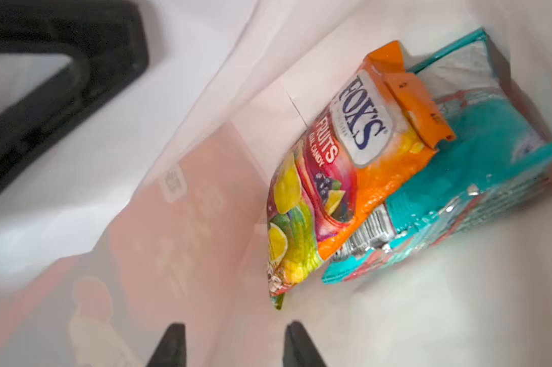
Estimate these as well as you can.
### Is a leftward move in the image the correct choice for getting from the orange packet seen at 368,143 to the teal packet seen at 462,181? Answer in JSON.
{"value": "no"}

### If the orange packet seen at 368,143 stays put and the teal packet seen at 462,181 is nudged so they separate, which way is the teal packet seen at 462,181 nudged, right or left, as the camera sees it? Answer in JSON.
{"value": "right"}

